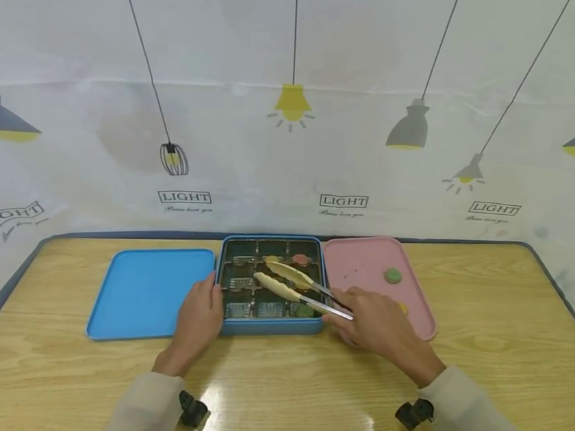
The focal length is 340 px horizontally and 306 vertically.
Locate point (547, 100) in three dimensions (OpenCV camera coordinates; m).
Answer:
(0.373, -0.183, 0.467)

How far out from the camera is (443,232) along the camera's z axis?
2.284 feet

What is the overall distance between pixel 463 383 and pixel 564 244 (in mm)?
428

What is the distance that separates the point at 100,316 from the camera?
57.4cm

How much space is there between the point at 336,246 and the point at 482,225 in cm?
30.1

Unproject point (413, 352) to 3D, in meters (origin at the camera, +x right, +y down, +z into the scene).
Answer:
(0.155, 0.188, 0.417)

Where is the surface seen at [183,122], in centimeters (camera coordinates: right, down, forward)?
(-15.5, -15.7, 52.8)

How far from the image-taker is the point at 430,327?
22.78 inches

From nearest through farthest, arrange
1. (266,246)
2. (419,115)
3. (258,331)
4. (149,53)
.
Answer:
(149,53), (419,115), (258,331), (266,246)

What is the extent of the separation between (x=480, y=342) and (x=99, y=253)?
2.348ft

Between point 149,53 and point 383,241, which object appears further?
point 383,241

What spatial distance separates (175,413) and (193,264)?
0.287m

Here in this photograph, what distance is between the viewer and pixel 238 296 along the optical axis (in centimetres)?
57.7

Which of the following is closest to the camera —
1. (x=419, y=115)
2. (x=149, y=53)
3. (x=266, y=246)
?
(x=149, y=53)

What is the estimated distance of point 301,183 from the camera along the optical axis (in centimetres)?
61.7

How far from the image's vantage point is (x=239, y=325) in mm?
567

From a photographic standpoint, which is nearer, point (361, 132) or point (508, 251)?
point (361, 132)

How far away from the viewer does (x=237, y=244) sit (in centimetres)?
64.4

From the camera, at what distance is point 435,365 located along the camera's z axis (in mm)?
412

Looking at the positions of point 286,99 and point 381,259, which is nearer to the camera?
point 286,99

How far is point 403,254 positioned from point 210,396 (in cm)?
44.0

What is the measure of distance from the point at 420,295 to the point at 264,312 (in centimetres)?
28.4

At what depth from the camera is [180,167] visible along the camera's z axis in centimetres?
58.9
